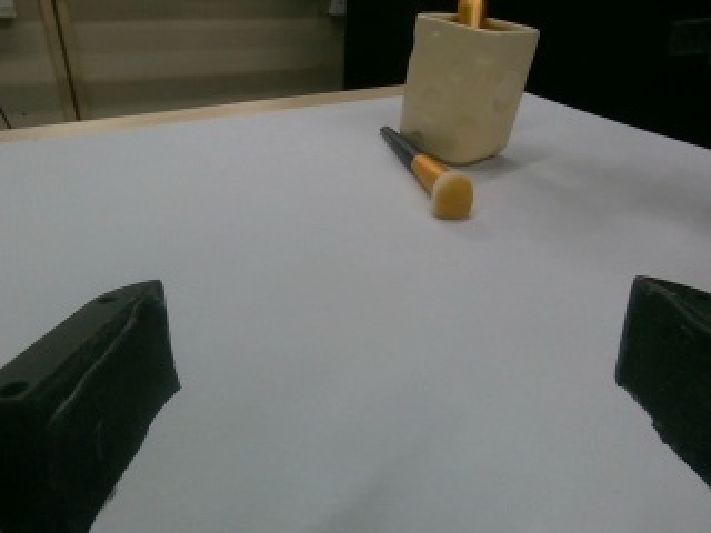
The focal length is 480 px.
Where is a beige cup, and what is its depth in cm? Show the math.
Location: (469, 61)
Opposite edges: (408, 80), (518, 99)
Size in pixels = √((518 - 408)² + (99 - 80)²) = 112 px
True size ≈ 9.3 cm
Distance = focal length × true size / size in pixels = 480 × 9.3 / 112 = 39.9 cm
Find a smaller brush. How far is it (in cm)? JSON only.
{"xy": [445, 183], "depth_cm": 32.8}
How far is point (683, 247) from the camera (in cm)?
33.4
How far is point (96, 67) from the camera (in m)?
1.335
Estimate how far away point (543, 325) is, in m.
0.248
